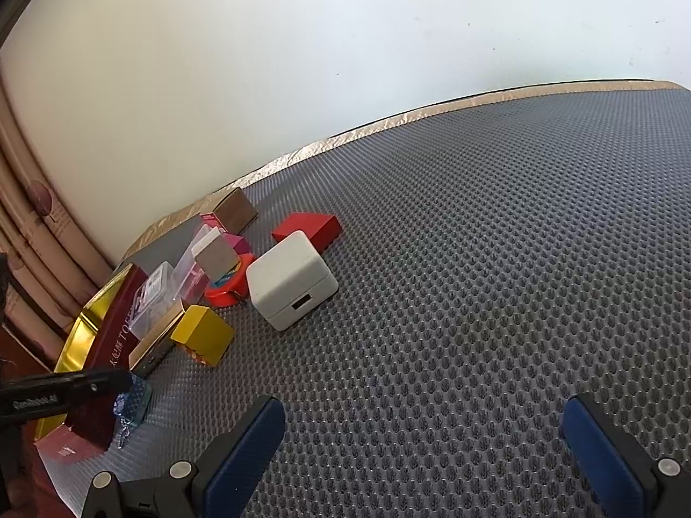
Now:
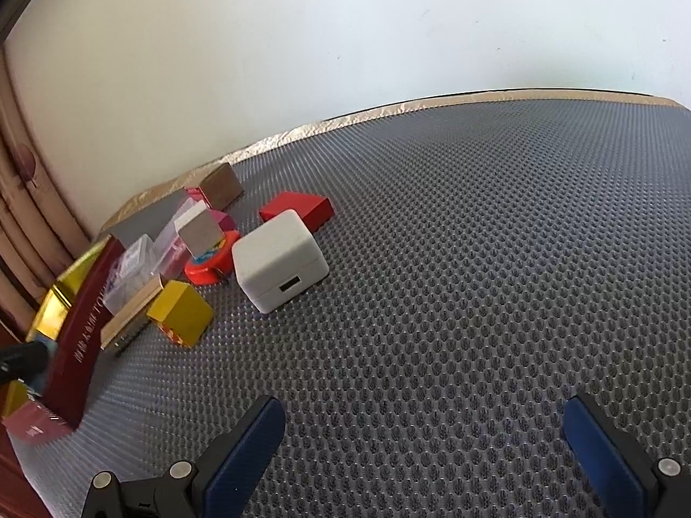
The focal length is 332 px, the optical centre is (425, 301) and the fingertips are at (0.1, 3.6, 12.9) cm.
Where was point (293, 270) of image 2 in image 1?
[304, 288]
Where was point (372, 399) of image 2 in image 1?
[379, 406]
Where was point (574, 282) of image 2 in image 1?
[573, 280]
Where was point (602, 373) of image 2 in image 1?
[601, 370]
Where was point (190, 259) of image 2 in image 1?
[209, 283]
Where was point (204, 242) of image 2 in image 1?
[221, 266]
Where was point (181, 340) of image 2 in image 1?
[204, 361]
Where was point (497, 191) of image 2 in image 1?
[497, 195]
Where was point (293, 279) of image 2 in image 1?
[304, 296]
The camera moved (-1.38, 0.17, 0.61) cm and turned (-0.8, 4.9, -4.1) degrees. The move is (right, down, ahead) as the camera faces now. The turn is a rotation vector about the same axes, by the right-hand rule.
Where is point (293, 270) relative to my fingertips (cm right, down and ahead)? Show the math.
Match in image 1: (304, 288)
Lens distortion: small
Corrected for the turn = (304, 288) rotated by (0.8, -4.9, 4.1) degrees = (272, 273)
Disparity in x = 272 - 293 = -21 px
Pixels from centre = 272 - 425 = -153 px
Depth = (focal length × move right - pixels from centre × move ahead) / disparity = (332 × (-1.38) - (-153) × 0.61) / (-21) = (-458.16 - (-93.33)) / (-21) = -364.83 / (-21) = 17.4 cm
Right of the camera ≈ -7.3 cm
Down from the camera ≈ -1.7 cm
Offset = (right, down, depth) - fingertips = (-7.3, -1.7, 17.4) - (0.1, 3.6, 12.9) = (-7.4, -5.3, 4.5) cm
If I closed now, would that point be between the fingertips? no
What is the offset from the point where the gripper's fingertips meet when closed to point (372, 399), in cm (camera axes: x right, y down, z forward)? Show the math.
Match in image 1: (379, 406)
Lens distortion: small
Corrected for the turn = (379, 406) rotated by (0.8, -4.9, 4.1) degrees = (343, 398)
Disparity in x = 343 - 372 = -29 px
Pixels from centre = 343 - 425 = -82 px
Depth = (focal length × move right - pixels from centre × move ahead) / disparity = (332 × (-1.38) - (-82) × 0.61) / (-29) = (-458.16 - (-50.02)) / (-29) = -408.14 / (-29) = 14.1 cm
Right of the camera = (x - centre x) × depth / focal length = (372 - 425) × 14.1 / 332 = -2.3 cm
Down from the camera = (y - centre y) × depth / focal length = (399 - 301) × 14.1 / 332 = 4.2 cm
Offset = (right, down, depth) - fingertips = (-2.3, 4.2, 14.1) - (0.1, 3.6, 12.9) = (-2.4, 0.6, 1.2) cm
If I closed now, would that point be between the fingertips? maybe
